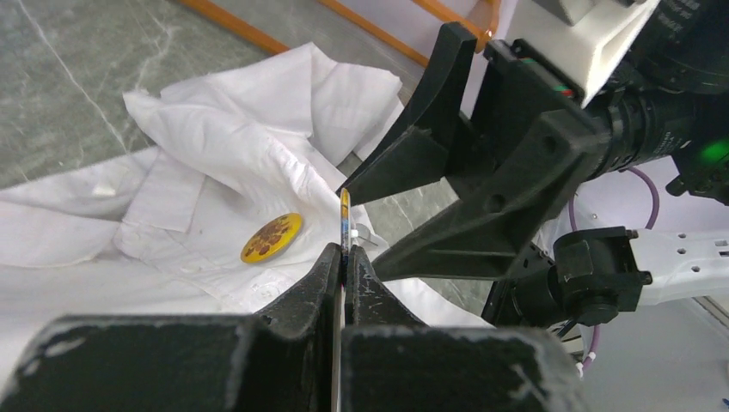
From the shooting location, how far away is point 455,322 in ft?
1.330

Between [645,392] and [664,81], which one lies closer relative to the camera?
[664,81]

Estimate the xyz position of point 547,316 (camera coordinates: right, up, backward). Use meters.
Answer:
(0.208, -0.123, -0.418)

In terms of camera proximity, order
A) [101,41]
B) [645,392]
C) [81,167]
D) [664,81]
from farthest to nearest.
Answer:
[645,392], [101,41], [81,167], [664,81]

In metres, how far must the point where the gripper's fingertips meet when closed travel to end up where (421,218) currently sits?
0.337

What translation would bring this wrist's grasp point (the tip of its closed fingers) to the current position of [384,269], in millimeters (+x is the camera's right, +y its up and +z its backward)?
(17, -14, -42)

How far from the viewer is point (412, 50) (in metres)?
0.611

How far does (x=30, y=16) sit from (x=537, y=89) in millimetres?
489

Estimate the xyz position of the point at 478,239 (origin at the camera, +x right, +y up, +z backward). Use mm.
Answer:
(59, -16, -191)

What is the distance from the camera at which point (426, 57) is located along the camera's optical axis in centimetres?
61.8

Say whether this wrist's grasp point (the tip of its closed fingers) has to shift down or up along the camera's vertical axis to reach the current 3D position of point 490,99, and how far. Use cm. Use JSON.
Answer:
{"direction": "up", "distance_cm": 7.3}

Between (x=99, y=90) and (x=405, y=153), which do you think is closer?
(x=405, y=153)

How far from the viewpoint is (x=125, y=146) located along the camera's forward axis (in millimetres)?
353

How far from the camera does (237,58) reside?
47.1 centimetres

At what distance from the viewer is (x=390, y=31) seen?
23.55 inches

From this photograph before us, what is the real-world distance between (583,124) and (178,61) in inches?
17.25

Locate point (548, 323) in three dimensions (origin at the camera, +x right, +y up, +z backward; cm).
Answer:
(21.2, -13.2, -42.4)

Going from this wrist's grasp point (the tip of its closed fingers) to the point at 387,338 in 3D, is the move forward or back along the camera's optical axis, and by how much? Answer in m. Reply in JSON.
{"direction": "back", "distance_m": 0.116}

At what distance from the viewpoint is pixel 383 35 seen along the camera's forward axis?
0.602 m

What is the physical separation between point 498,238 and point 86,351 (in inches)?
7.37

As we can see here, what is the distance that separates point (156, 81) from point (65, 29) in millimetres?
101

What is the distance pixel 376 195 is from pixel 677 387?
598mm

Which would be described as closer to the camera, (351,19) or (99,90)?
(99,90)

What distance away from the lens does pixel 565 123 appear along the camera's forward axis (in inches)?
5.60

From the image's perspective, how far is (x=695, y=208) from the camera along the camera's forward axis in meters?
0.587

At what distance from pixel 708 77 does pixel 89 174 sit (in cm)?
42.9

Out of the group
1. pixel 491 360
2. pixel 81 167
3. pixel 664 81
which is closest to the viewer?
pixel 491 360
